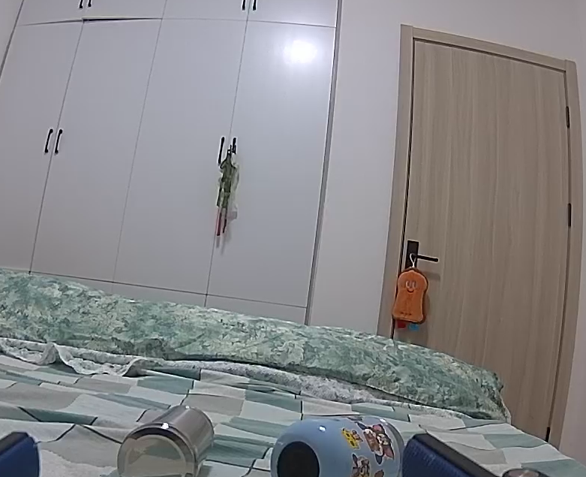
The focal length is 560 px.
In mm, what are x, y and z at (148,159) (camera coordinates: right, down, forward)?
(-661, -373, 2513)

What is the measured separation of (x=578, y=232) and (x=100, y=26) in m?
2.582

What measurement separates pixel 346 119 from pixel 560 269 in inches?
47.47

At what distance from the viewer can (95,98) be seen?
8.477 feet

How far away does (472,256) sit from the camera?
240.6 centimetres

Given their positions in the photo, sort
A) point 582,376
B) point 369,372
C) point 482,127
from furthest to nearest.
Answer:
point 482,127 → point 582,376 → point 369,372

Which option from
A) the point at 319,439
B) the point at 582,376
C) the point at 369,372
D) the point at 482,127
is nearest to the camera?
the point at 319,439

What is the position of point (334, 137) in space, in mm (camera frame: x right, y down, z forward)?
(192, -461, 2517)

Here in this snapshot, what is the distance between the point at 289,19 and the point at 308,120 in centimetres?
56.3

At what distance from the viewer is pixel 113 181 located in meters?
2.498

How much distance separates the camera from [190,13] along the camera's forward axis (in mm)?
2658

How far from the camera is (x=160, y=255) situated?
242.6 cm

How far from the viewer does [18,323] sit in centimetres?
122.2

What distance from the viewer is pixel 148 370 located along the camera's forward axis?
3.549ft

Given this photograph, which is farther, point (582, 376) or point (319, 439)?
point (582, 376)

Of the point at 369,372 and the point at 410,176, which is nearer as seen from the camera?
the point at 369,372

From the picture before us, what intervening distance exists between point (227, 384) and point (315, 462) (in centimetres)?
64.5

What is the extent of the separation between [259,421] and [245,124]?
1890mm

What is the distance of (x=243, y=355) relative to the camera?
1.142 metres

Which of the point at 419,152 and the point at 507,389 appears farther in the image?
the point at 419,152

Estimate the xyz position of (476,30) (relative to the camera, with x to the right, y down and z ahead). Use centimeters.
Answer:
(94.9, -107.2, 261.8)

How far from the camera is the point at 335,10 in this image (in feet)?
8.679

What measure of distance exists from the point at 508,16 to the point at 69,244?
2.494 m
